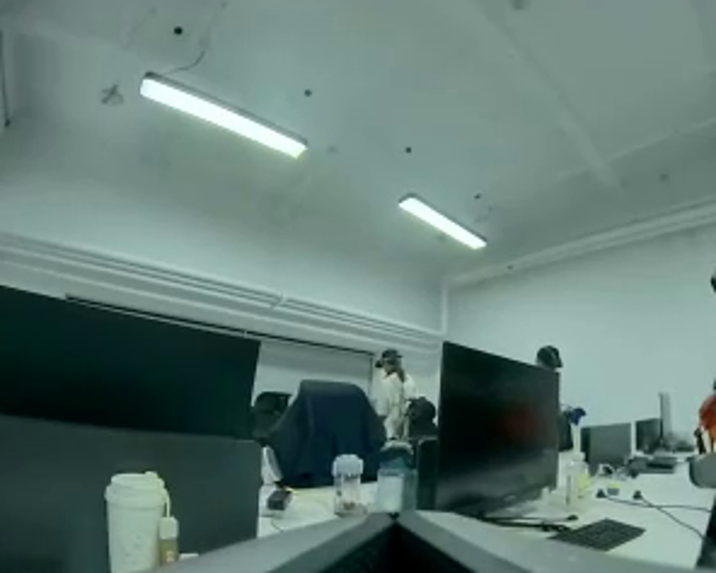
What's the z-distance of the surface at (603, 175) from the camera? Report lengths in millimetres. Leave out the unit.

3044

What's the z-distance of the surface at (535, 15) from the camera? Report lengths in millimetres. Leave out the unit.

1916

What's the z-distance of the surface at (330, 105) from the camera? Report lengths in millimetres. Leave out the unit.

2774

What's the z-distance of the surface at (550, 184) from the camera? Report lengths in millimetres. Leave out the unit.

3339

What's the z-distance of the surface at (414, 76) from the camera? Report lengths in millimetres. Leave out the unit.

2501

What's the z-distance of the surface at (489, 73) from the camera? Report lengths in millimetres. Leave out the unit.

2399

